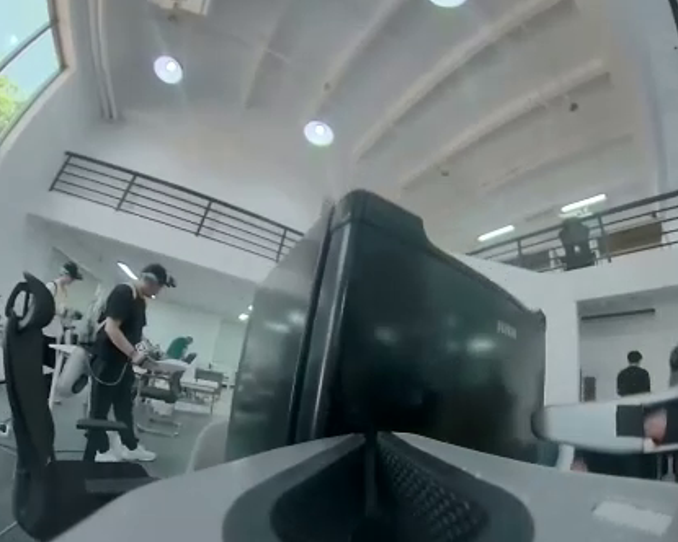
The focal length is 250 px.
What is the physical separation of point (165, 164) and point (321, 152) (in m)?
3.358

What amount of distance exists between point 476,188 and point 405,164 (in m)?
1.975

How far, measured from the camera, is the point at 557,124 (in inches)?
144.59

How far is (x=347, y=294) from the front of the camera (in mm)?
162

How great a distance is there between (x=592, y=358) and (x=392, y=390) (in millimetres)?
4967

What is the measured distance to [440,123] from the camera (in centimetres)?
486.0

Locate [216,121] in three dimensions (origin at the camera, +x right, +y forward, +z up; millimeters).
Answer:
(-2611, 4755, 3187)

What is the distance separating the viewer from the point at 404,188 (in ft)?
21.862

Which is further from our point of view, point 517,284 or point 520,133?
point 520,133

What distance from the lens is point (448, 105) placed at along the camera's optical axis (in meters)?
4.445

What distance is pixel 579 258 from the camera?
2.878m

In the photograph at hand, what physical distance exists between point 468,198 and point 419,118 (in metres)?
2.592

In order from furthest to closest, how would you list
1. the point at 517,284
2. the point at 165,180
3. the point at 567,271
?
1. the point at 165,180
2. the point at 567,271
3. the point at 517,284

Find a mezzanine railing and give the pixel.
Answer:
(177, 214)

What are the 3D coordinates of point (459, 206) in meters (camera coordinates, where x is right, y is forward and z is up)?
(3.388, 6.521, 1.935)

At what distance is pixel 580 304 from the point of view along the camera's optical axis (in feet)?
8.638

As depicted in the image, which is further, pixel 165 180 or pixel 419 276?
pixel 165 180

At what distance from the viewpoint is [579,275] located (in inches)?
104.44
